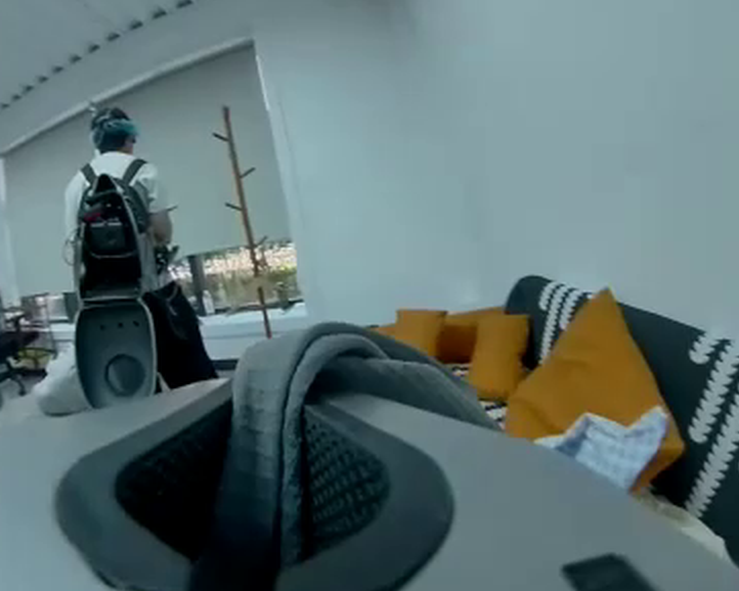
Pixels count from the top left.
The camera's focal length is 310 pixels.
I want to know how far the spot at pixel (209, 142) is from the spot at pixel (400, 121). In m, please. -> 1.422 meters.
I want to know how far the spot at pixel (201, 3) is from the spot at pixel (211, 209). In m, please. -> 1.717 meters.
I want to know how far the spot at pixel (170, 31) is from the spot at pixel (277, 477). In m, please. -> 2.902 meters.
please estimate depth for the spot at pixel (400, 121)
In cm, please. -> 184.3 centimeters.
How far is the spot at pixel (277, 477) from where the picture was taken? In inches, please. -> 3.6 inches.
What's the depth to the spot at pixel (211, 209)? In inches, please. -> 81.3 inches.
